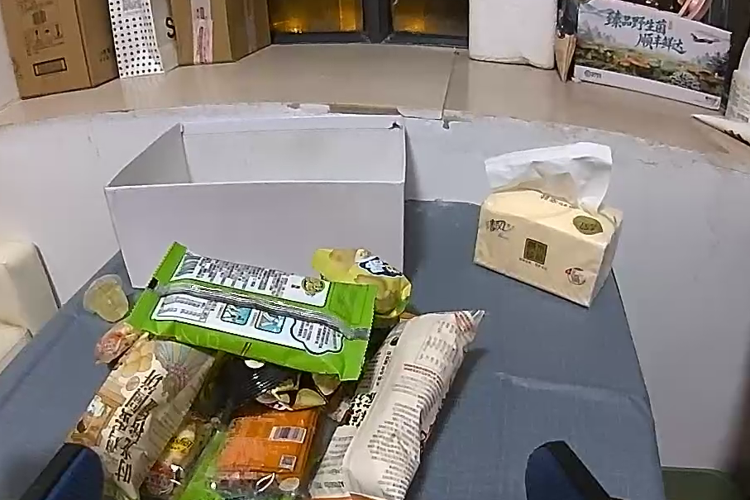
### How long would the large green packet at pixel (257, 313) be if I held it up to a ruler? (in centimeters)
around 15.0 cm

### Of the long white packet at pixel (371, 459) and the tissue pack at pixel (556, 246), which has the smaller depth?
the long white packet

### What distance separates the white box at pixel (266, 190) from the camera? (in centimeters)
around 43.4 cm

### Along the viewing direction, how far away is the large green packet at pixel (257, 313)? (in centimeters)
around 32.0 cm

